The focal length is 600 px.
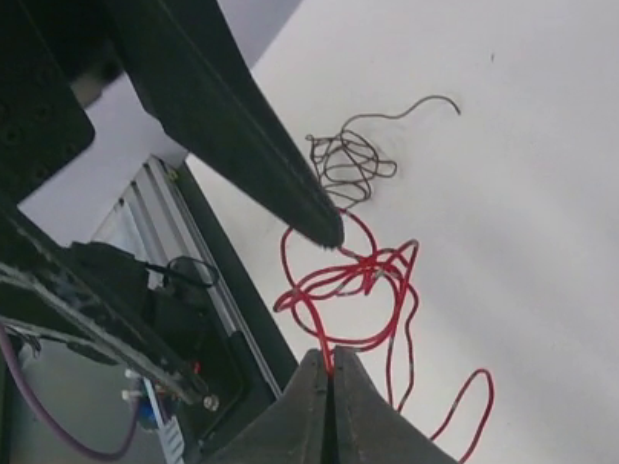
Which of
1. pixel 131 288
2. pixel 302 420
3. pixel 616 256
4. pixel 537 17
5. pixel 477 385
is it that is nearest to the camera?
pixel 302 420

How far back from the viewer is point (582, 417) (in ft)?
0.998

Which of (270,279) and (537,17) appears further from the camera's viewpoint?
(270,279)

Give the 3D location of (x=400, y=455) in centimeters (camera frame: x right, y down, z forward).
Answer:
(1.2, 3.0, 7.8)

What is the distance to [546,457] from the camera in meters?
0.309

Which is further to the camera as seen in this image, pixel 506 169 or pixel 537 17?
pixel 537 17

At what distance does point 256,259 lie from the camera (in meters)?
0.559

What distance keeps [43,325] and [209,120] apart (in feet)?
0.202

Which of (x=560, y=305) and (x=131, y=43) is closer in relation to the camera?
(x=131, y=43)

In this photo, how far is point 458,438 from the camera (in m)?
0.348

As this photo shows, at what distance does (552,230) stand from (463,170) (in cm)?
8.8

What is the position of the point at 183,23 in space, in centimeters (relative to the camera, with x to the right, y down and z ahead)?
(-2.6, -4.2, 12.7)

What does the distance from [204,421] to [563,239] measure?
326 millimetres

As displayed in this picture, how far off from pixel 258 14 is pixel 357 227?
15.44 inches

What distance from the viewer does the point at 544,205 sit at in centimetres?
37.2

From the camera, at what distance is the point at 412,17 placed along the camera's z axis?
0.537 metres

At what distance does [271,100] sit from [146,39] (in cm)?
51.4

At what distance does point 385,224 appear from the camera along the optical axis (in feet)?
1.510

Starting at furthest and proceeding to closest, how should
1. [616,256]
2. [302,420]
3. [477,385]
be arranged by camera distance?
[477,385] → [616,256] → [302,420]

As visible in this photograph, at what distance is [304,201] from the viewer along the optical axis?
139 mm

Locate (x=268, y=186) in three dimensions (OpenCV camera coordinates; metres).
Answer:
(-0.010, -0.011, 0.145)

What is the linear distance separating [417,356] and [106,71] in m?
0.284

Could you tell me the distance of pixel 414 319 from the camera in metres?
0.407
